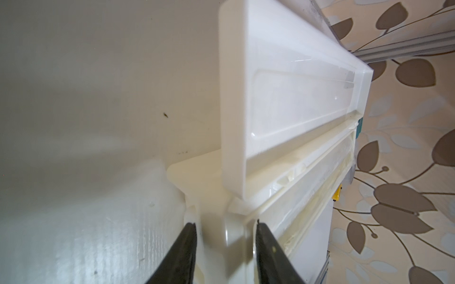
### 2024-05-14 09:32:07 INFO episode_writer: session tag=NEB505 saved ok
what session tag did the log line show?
The session tag was NEB505.

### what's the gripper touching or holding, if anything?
looks like the edge of a white plastic part, can't tell if it's gripped

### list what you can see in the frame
A glossy pale surface, white plastic bin or tray-like parts, leaf-patterned wallpaper and two dark gripper fingertips.

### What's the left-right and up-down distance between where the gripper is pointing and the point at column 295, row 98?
right 0.045 meters / up 0.064 meters

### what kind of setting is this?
indoors, by a wall with leaf-patterned wallpaper

